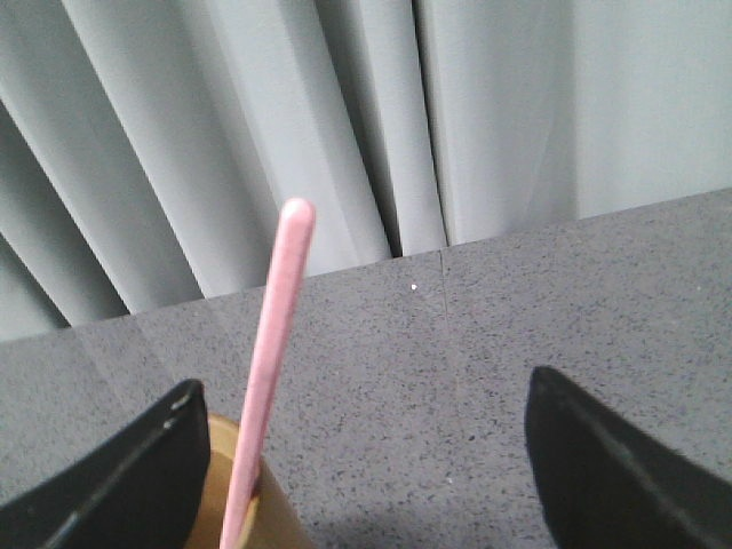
Question: If you measured straight from the spot at (177, 141) to the spot at (317, 164) with a ruler, what would you get in centimeters? Round it. Don't use digits.
Answer: twelve centimetres

Question: How far from the camera would you say the spot at (317, 164) is in centimeters? Round it. Don't use digits.
Answer: forty-seven centimetres

Question: Where along the depth axis is the spot at (208, 257), counting from the camera in centimeters? Round it. Don't use digits.
Answer: fifty-two centimetres

Question: Depth of the spot at (90, 205) from the viewer in centimeters? Round it. Don't use digits.
Answer: fifty-one centimetres

Question: Where along the depth axis is the spot at (418, 313), counting from the camera in centimeters? Round it. Don't use digits.
Answer: forty-three centimetres

